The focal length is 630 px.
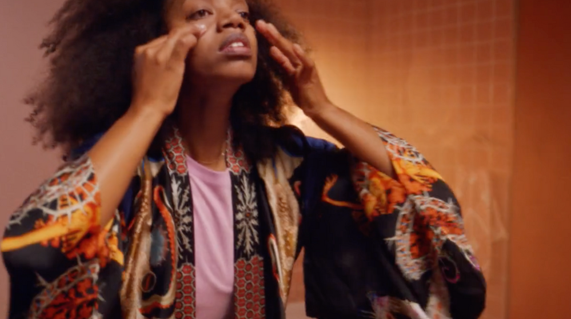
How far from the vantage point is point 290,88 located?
0.95 metres

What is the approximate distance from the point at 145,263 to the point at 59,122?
25cm

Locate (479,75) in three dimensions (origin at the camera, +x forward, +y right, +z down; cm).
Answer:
(246, 75, -33)

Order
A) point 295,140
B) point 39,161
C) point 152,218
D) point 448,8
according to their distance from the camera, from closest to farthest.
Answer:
1. point 152,218
2. point 295,140
3. point 39,161
4. point 448,8

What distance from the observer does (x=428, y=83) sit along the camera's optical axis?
106 inches

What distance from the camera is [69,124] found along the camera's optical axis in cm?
88

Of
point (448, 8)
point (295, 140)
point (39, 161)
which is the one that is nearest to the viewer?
point (295, 140)

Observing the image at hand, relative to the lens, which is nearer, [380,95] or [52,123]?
[52,123]

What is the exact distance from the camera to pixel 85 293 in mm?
699

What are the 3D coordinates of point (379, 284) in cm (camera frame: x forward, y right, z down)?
(95, 14, 19)

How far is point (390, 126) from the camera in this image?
2.91 m

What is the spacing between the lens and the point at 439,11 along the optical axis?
2626 millimetres

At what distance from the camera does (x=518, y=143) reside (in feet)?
7.66

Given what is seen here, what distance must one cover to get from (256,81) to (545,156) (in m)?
1.61

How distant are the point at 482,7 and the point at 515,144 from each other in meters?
0.55

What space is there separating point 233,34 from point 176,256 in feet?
1.03

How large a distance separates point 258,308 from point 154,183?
23 centimetres

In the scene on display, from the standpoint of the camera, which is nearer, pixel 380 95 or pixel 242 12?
pixel 242 12

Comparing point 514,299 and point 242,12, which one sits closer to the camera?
point 242,12

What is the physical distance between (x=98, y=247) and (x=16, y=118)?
5.13ft

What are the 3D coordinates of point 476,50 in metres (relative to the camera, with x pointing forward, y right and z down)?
(2.47, 0.74, -0.43)

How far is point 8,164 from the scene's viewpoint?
6.85 feet

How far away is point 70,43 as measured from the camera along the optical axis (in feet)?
3.16
